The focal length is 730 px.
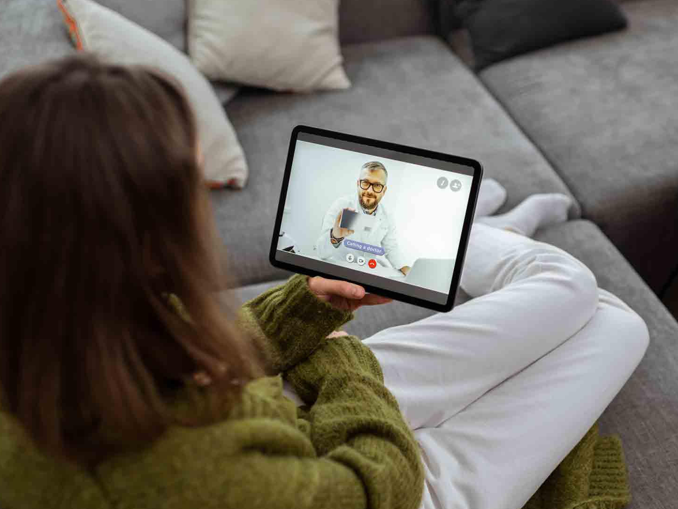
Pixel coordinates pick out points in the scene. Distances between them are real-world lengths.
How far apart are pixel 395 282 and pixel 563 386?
0.30 meters

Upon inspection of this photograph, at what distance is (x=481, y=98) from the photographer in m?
1.93

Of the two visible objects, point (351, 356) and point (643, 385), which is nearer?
point (351, 356)

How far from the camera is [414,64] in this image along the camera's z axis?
2.08 m

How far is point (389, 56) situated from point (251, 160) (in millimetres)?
634

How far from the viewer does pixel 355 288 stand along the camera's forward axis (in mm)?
1064

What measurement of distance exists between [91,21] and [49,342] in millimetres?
1147

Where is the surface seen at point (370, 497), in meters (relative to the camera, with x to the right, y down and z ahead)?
(0.03, 0.25, 0.75)

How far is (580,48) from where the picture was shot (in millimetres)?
2094

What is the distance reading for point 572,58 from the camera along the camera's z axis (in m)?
2.05

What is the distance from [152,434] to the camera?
0.66m

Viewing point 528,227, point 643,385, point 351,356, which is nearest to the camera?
point 351,356

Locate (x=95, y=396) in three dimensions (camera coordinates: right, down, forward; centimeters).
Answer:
(-21, 12, 63)

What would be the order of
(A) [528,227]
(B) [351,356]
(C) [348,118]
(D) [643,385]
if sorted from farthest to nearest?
(C) [348,118], (A) [528,227], (D) [643,385], (B) [351,356]

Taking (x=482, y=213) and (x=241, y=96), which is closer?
(x=482, y=213)

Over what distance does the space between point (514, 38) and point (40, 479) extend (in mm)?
1795

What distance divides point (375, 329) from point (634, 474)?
1.62 ft

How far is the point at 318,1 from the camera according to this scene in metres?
1.91

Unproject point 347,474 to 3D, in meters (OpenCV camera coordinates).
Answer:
(0.01, 0.22, 0.74)

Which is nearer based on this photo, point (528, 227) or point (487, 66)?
point (528, 227)

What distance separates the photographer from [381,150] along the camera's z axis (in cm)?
110

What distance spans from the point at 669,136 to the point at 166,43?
1.21 m

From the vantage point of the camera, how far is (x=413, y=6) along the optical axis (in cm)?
221
